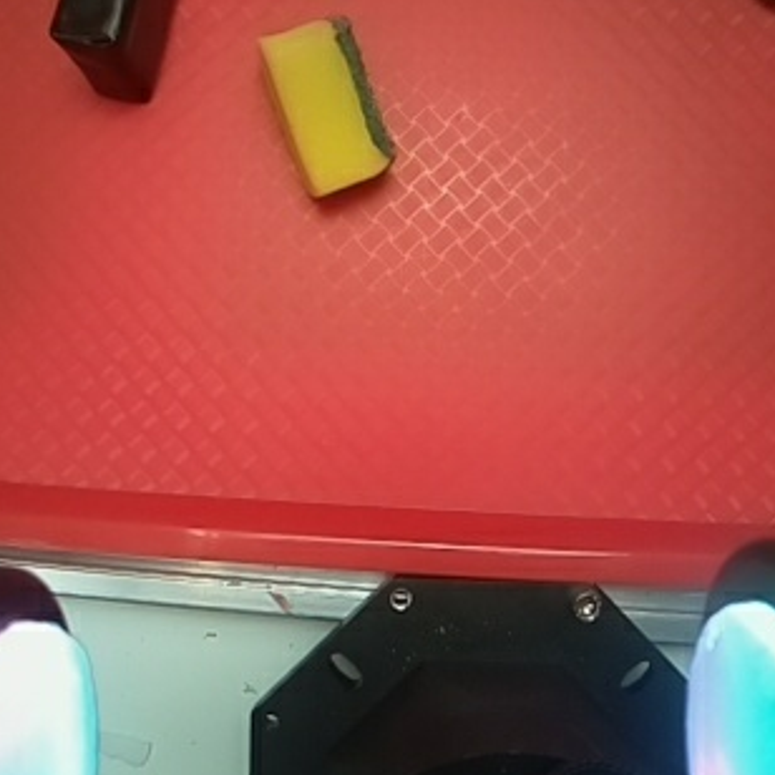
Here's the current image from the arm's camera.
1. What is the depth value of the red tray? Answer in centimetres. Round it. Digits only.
28
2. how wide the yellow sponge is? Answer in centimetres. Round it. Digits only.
3
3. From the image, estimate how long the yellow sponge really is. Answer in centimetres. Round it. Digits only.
6
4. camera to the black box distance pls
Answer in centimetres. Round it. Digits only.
27
